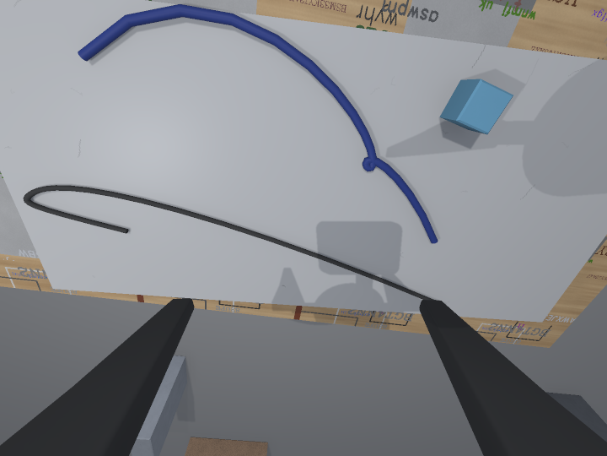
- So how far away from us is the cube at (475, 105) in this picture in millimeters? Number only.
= 156
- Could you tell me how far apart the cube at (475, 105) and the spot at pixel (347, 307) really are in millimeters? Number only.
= 196
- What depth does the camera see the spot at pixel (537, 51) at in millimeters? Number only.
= 164
